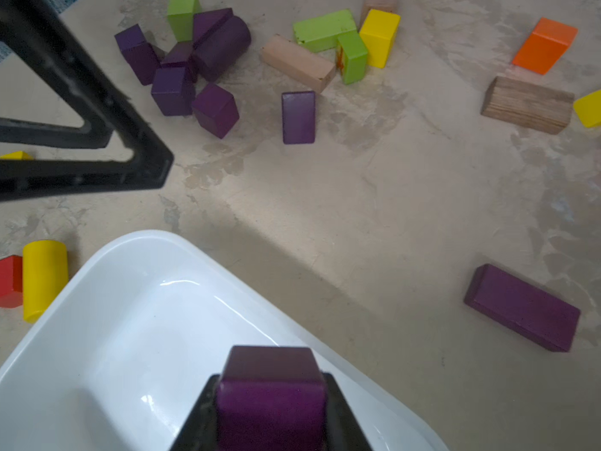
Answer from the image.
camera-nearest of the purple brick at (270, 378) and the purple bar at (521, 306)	The purple brick
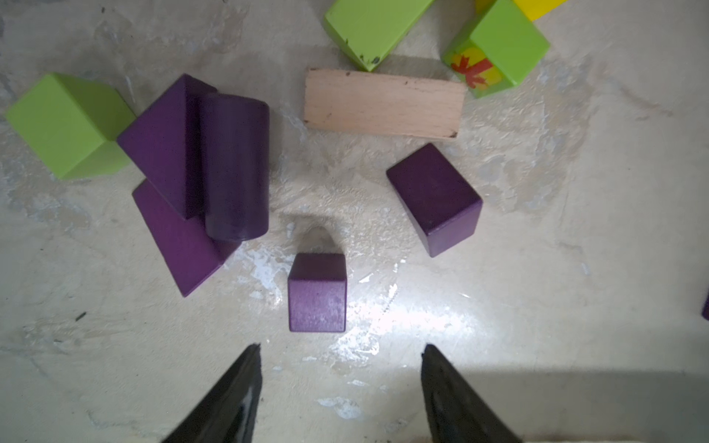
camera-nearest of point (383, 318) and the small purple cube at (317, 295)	The small purple cube at (317, 295)
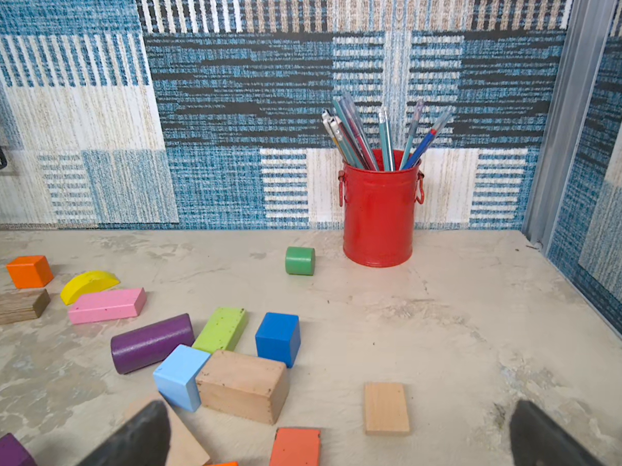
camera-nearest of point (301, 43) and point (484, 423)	Point (484, 423)
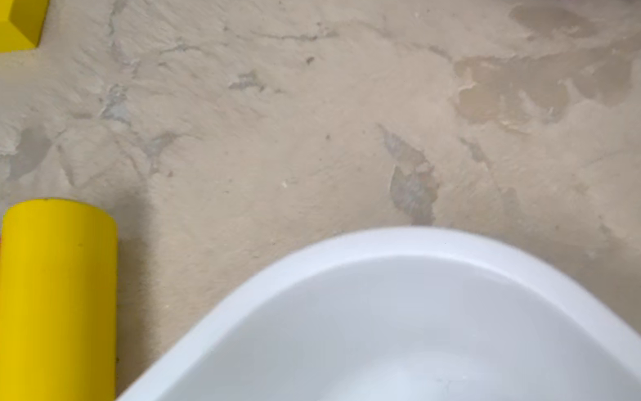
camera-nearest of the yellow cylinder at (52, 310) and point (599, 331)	Point (599, 331)
